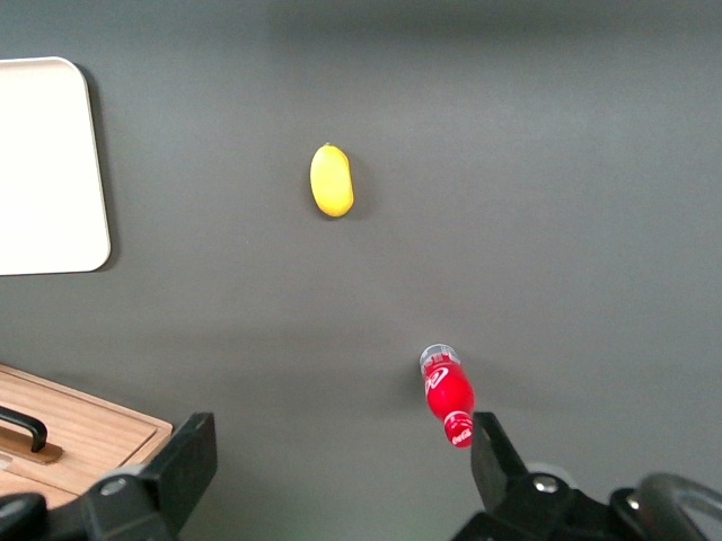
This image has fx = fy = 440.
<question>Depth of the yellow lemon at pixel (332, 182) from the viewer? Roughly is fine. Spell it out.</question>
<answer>Five hundred seventeen millimetres</answer>
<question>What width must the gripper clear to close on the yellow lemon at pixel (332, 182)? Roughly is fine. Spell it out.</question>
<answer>Fifty millimetres</answer>
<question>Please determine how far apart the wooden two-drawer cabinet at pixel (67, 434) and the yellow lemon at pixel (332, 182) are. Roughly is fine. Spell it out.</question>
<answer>Four hundred forty-five millimetres</answer>
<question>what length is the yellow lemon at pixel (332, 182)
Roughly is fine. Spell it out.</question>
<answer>Eighty-seven millimetres</answer>
